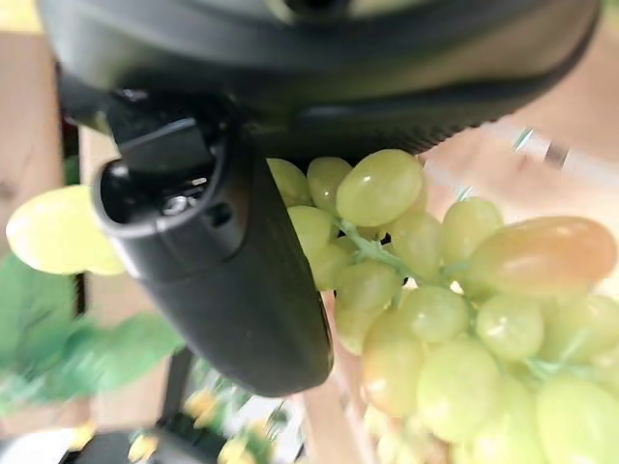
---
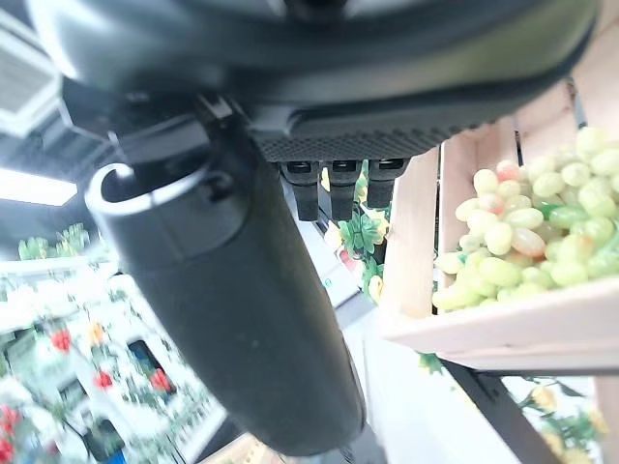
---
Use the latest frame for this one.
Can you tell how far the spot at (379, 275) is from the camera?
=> 0.333 metres or so.
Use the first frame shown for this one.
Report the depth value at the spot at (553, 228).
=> About 0.079 metres from the camera.
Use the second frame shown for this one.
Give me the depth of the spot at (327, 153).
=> 0.079 metres.
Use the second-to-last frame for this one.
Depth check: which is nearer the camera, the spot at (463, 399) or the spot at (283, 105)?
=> Pretty sure it's the spot at (283, 105).
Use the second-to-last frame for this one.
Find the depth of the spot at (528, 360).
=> The depth is 0.083 metres.
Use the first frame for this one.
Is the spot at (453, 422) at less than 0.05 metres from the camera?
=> No.
